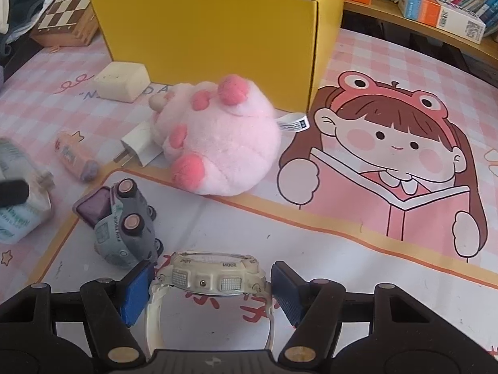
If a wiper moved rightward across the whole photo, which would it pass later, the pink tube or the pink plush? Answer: the pink plush
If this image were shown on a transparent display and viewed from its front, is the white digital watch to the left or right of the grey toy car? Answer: right
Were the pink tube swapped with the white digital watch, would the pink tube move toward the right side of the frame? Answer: yes
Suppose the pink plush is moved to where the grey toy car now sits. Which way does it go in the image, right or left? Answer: left
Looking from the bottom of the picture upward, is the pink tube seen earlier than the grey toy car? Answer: no
